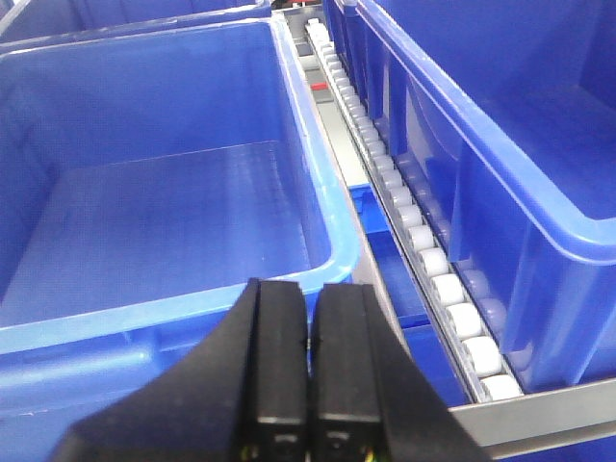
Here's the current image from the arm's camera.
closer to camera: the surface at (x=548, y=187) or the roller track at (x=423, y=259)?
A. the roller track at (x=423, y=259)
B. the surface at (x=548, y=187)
B. the surface at (x=548, y=187)
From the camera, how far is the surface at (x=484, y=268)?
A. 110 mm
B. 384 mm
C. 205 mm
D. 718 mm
B. 384 mm
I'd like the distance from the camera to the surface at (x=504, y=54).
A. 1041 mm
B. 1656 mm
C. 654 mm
C. 654 mm
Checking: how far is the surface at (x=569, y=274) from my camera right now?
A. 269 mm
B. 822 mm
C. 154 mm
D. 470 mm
A. 269 mm
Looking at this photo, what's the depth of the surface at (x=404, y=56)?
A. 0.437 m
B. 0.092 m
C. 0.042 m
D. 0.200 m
A. 0.437 m
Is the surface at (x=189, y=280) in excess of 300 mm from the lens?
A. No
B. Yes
B. Yes
